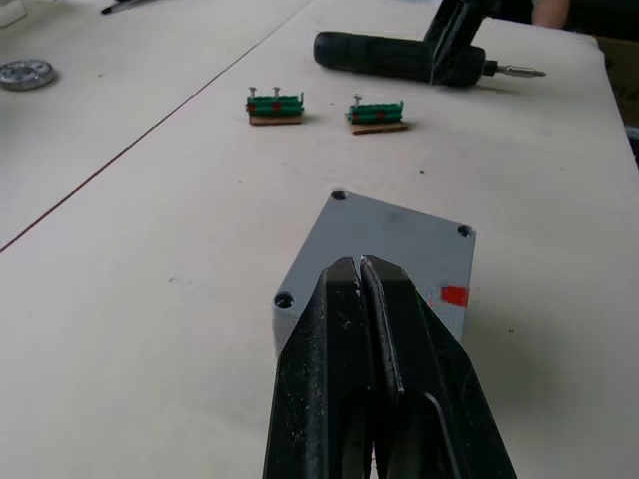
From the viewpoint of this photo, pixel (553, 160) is 0.321 meters away.
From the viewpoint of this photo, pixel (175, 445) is 0.162 meters away.
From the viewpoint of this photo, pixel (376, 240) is 0.176 meters away.
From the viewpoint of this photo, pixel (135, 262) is 0.228 meters away.
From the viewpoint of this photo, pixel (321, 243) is 0.174 meters away.
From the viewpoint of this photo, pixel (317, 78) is 0.392 meters away.
